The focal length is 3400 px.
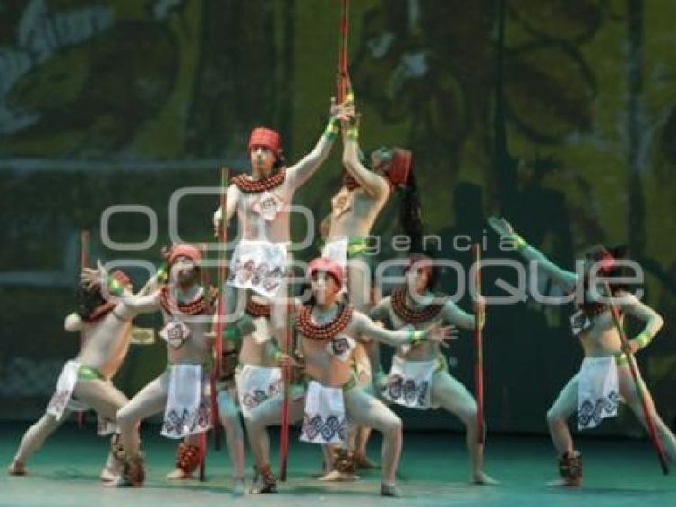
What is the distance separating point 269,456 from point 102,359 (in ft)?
5.39

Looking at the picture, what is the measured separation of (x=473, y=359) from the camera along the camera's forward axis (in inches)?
820

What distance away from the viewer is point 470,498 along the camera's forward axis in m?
15.6

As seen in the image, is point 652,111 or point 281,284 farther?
point 652,111

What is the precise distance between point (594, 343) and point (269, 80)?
16.3 feet

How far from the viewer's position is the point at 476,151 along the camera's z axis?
67.6 ft

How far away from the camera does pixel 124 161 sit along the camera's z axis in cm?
2121

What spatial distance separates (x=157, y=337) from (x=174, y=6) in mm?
2070

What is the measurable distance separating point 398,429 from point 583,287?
1.56 meters

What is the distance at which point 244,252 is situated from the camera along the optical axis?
16.7 metres

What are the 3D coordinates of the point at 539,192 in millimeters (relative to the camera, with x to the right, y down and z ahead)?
(1218, -371, 20543)

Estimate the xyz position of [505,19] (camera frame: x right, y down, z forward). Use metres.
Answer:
(1.02, -1.42, 20.63)

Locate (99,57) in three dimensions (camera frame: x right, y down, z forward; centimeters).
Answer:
(-149, -123, 2133)

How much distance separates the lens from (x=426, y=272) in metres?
16.7

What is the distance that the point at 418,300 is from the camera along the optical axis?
1665 centimetres

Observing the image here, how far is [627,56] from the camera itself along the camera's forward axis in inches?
804

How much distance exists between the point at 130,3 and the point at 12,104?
3.29ft

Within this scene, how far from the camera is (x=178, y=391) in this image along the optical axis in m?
16.0

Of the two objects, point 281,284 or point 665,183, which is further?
point 665,183

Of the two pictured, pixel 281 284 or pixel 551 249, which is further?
pixel 551 249

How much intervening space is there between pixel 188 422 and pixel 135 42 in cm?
566
